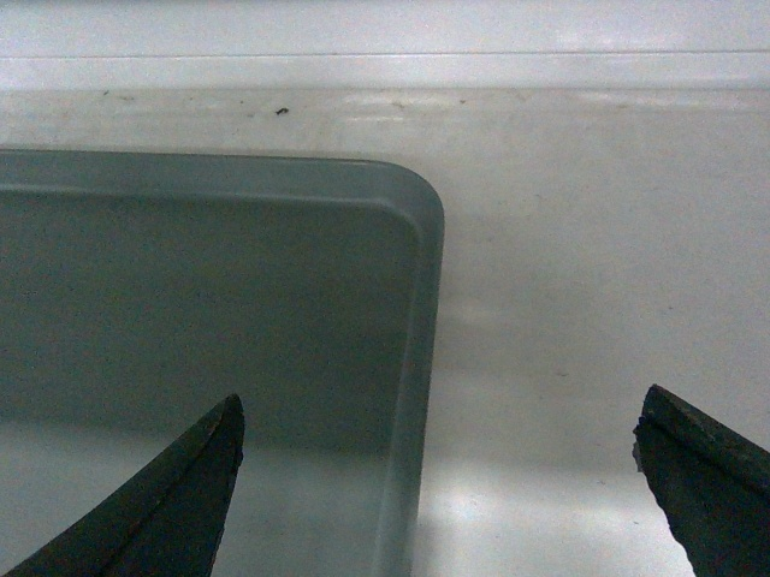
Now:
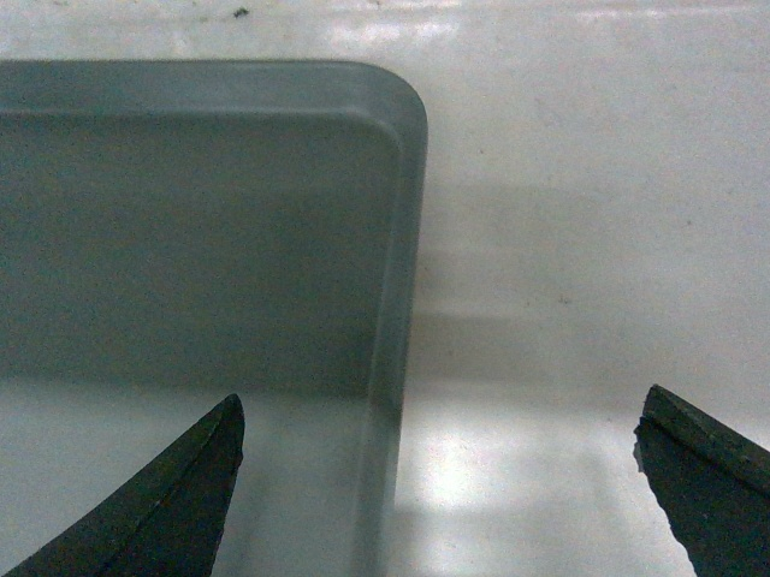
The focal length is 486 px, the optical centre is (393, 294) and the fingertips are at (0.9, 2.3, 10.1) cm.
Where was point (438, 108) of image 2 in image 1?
[453, 201]
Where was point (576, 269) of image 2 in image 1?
[572, 347]
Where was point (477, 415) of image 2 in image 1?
[485, 475]
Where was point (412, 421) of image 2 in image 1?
[429, 477]
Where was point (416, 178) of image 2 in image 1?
[433, 262]
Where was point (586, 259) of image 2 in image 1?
[581, 337]
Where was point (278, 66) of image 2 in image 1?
[315, 162]
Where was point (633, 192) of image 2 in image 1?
[621, 280]
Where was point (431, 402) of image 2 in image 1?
[445, 461]
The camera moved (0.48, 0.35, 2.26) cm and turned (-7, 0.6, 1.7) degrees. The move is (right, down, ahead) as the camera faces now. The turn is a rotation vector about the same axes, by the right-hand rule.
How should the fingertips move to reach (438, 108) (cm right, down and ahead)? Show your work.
In image 1: (453, 201)
Lens distortion: small
Without the rotation = (453, 201) rotated by (7, -0.6, -1.7) degrees = (446, 136)
Disparity in y = 136 - 108 = 28 px
Pixels from centre = 136 - 294 = -158 px
Depth = (focal length * move down - pixels from centre * move ahead) / disparity = (486 * 0.35 - (-158) * 2.26) / 28 = (170.1 - (-357.08)) / 28 = 527.18 / 28 = 18.8 cm
Right of the camera = (x - centre x) * depth / focal length = (438 - 393) * 18.8 / 486 = 1.7 cm
Down from the camera = (y - centre y) * depth / focal length = (108 - 294) * 18.8 / 486 = -7.2 cm
From the fingertips = (right, down, depth) - fingertips = (1.7, -7.2, 18.8) - (0.9, 2.3, 10.1) = (0.8, -9.5, 8.7) cm
Between the fingers? no
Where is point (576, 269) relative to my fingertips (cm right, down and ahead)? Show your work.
In image 1: (572, 347)
Lens distortion: small
Without the rotation = (572, 347) rotated by (7, -0.6, -1.7) degrees = (566, 282)
Disparity in y = 282 - 269 = 13 px
Pixels from centre = 282 - 294 = -12 px
Depth = (focal length * move down - pixels from centre * move ahead) / disparity = (486 * 0.35 - (-12) * 2.26) / 13 = (170.1 - (-27.12)) / 13 = 197.22 / 13 = 15.2 cm
Right of the camera = (x - centre x) * depth / focal length = (576 - 393) * 15.2 / 486 = 5.7 cm
Down from the camera = (y - centre y) * depth / focal length = (269 - 294) * 15.2 / 486 = -0.8 cm
From the fingertips = (right, down, depth) - fingertips = (5.7, -0.8, 15.2) - (0.9, 2.3, 10.1) = (4.8, -3.1, 5.1) cm
Between the fingers? no
